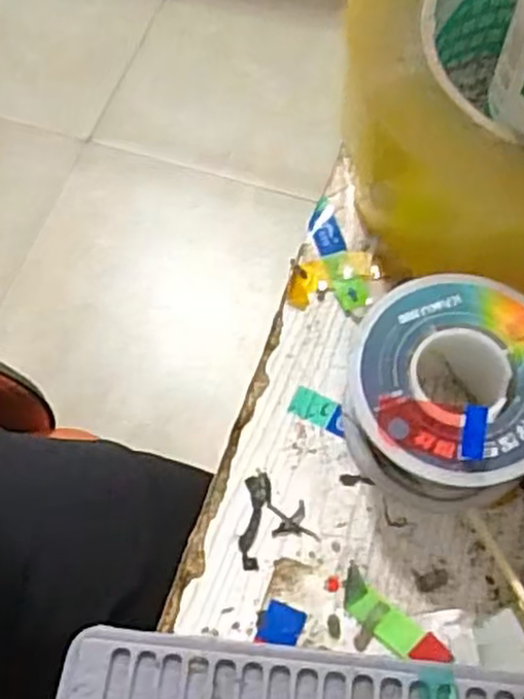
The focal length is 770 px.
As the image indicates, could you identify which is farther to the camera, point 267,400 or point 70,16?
point 70,16

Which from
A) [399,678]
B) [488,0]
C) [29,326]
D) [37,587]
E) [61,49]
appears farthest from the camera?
[61,49]

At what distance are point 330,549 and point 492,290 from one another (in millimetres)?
78

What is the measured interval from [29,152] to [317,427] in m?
1.083

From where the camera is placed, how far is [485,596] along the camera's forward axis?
0.626 feet

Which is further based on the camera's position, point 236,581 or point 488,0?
point 488,0

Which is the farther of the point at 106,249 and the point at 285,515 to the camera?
the point at 106,249

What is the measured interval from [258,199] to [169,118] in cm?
21.0

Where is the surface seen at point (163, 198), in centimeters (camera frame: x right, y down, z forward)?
(-14.4, -22.1, 113.9)

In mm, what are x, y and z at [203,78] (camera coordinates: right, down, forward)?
(-93, -434, 1249)

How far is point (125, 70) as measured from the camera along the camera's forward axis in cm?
124.9

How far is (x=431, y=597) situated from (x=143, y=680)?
74mm

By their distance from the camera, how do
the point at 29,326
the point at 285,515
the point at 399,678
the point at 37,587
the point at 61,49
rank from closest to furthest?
the point at 399,678, the point at 285,515, the point at 37,587, the point at 29,326, the point at 61,49

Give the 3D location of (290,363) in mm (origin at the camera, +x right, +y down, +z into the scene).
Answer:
(8, 4, 219)

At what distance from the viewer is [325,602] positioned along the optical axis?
19.2cm

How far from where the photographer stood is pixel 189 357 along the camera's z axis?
102.7 cm

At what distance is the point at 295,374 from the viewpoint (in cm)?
21.7

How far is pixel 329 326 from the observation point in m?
0.223

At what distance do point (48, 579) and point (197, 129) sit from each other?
37.01 inches

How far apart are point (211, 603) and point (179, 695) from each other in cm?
2.2

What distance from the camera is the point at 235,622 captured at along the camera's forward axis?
0.190 m

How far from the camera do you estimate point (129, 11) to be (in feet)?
4.278

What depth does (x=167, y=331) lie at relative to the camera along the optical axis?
3.452 feet
